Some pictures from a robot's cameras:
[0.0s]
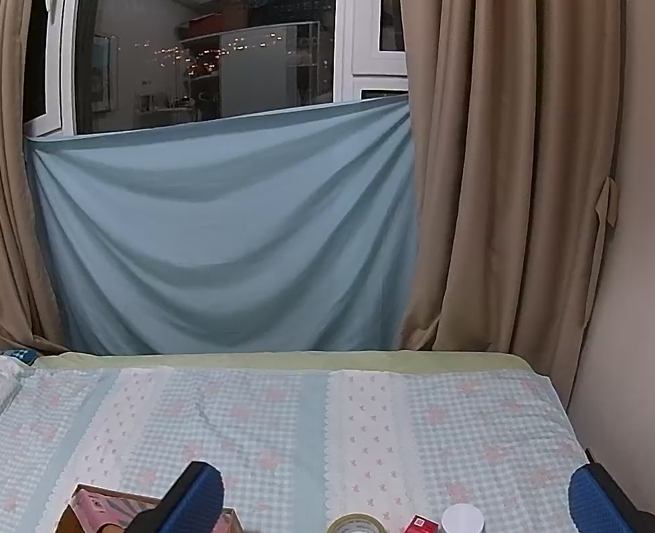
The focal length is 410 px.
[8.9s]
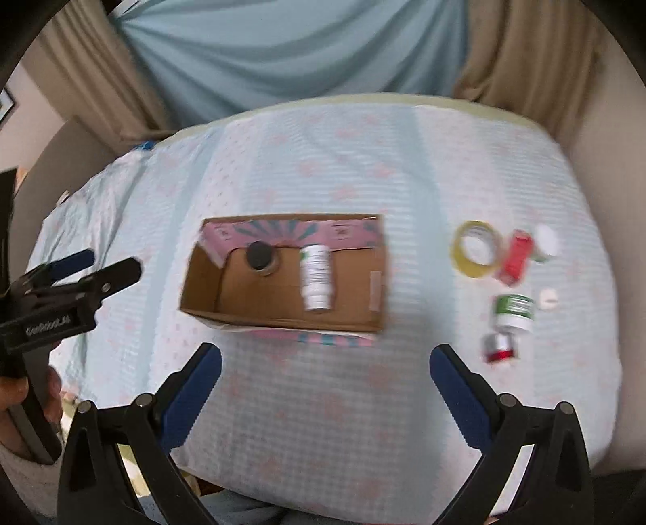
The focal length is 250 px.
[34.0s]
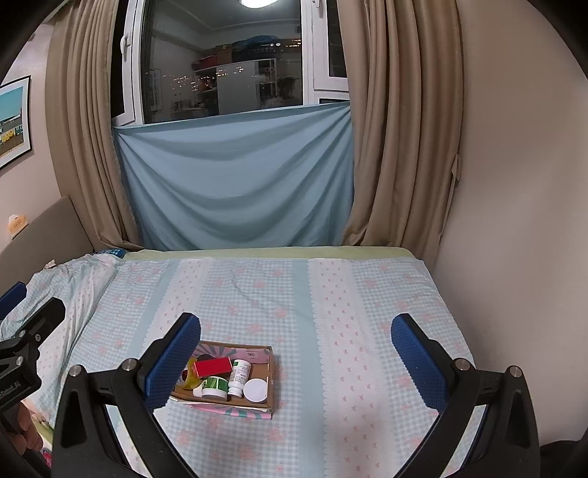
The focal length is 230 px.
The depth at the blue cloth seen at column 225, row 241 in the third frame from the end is 118.5 cm.
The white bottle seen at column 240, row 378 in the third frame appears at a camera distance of 50.8 cm.
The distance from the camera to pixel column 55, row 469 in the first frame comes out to 67.7 cm.
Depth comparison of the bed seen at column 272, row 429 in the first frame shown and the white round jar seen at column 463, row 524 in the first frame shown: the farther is the bed.
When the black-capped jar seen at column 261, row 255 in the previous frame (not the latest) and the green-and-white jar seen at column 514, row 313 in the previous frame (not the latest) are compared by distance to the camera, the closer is the green-and-white jar.
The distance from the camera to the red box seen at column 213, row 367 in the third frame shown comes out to 51.5 cm.
